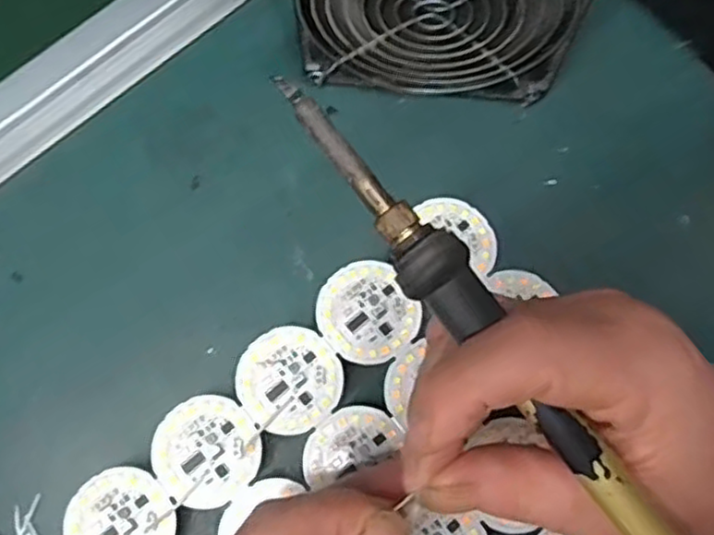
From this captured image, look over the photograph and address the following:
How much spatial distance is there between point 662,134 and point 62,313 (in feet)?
0.97

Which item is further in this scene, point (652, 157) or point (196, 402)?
point (652, 157)

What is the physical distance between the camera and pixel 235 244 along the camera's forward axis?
0.33 metres

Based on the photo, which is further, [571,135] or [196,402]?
[571,135]

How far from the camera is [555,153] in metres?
0.34

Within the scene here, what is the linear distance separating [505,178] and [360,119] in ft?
0.25

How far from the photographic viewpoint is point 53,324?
321mm

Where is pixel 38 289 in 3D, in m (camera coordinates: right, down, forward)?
(-0.150, 0.010, 0.325)

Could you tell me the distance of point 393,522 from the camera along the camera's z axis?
0.22m

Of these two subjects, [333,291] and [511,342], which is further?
[333,291]

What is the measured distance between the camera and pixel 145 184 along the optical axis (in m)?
0.34

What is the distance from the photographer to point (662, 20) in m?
0.36

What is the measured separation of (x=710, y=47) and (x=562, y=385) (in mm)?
245

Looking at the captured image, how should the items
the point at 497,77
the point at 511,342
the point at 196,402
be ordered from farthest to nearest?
the point at 497,77 → the point at 196,402 → the point at 511,342

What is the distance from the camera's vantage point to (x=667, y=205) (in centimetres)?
33.3

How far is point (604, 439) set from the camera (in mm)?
199

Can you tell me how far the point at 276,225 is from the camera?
330 millimetres

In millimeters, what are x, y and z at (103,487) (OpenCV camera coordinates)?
(-105, 91, 287)

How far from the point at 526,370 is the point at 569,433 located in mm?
32

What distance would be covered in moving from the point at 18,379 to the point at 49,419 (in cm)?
2.4

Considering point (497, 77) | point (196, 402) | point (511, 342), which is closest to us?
point (511, 342)

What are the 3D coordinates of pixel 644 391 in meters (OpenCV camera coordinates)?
(0.077, 0.034, 0.189)

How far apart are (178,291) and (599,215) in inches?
7.93
